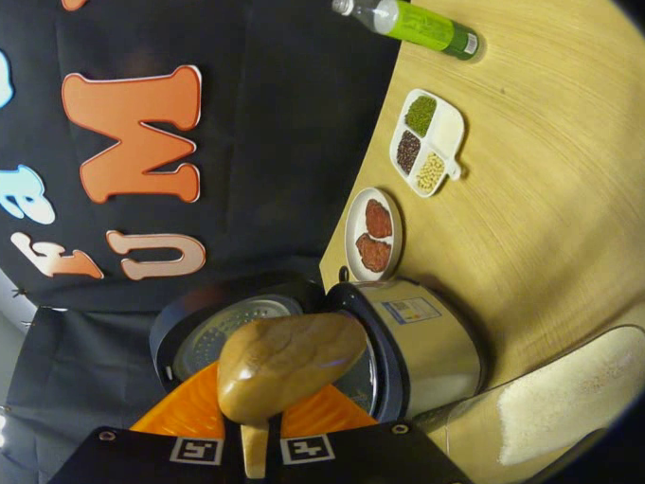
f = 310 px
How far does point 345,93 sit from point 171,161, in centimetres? Around 42.9cm.
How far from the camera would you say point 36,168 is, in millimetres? Approximately 483mm.
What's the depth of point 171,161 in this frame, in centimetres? Its depth is about 60.8cm.
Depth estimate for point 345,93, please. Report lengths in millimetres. Looks like 582mm.
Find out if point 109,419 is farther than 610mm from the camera Yes.
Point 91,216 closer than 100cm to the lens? Yes.
